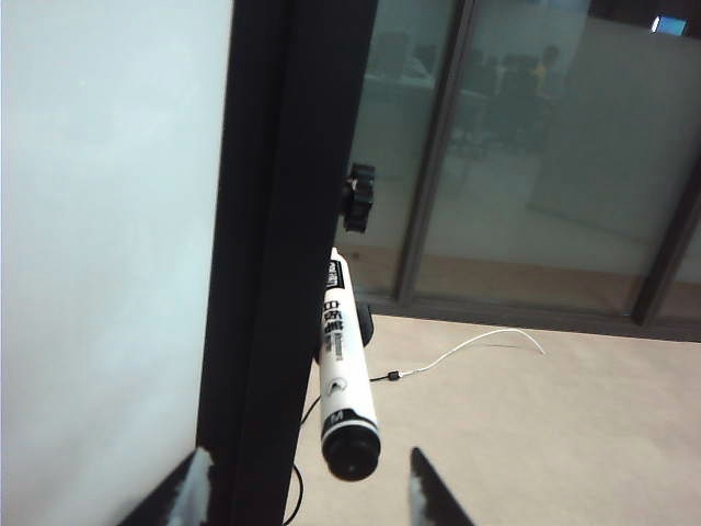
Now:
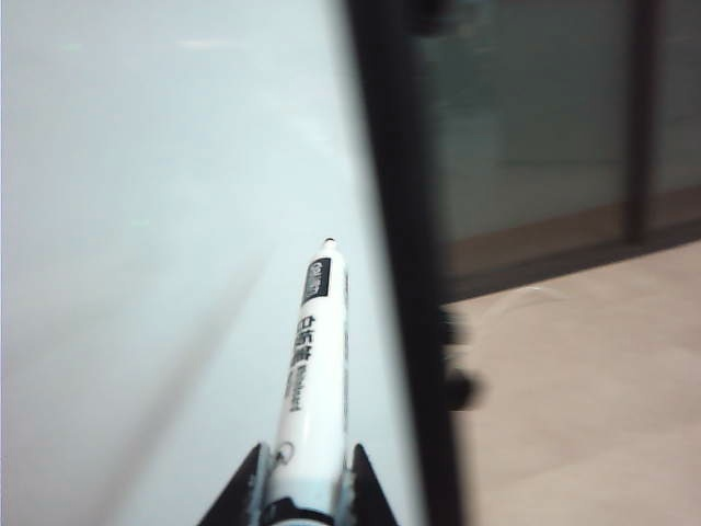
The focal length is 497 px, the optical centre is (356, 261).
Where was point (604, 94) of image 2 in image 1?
[658, 156]
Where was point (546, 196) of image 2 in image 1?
[562, 241]
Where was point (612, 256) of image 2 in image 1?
[608, 328]
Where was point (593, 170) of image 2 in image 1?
[619, 231]
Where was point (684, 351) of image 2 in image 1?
[652, 447]
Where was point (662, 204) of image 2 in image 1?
[677, 291]
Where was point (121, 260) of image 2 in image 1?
out of view
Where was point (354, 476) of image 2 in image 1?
on the gripper
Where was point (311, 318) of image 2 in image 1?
moved
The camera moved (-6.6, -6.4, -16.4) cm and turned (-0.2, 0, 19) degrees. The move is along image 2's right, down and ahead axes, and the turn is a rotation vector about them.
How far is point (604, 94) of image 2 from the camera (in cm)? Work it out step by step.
Match in image 1: (658, 156)
Lens distortion: small
Corrected for the turn = (658, 156) rotated by (0.2, 0, -19) degrees = (607, 61)
Disparity in y = 61 − 94 = -33 px
Pixels from centre = 61 − 261 = -200 px
Depth = (focal length × move down − pixels from centre × move ahead) ÷ disparity = (497 × (-6.4) − (-200) × (-16.4)) ÷ (-33) = (-3180.8 − 3280) ÷ (-33) = -6460.8 ÷ (-33) = 195.8 cm
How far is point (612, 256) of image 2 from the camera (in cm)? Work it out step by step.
Match in image 1: (608, 328)
Lens distortion: small
Corrected for the turn = (608, 328) rotated by (0.2, 0, -19) degrees = (616, 241)
Disparity in y = 241 − 256 = -15 px
Pixels from centre = 241 − 261 = -20 px
Depth = (focal length × move down − pixels from centre × move ahead) ÷ disparity = (497 × (-6.4) − (-20) × (-16.4)) ÷ (-15) = (-3180.8 − 328) ÷ (-15) = -3508.8 ÷ (-15) = 233.9 cm
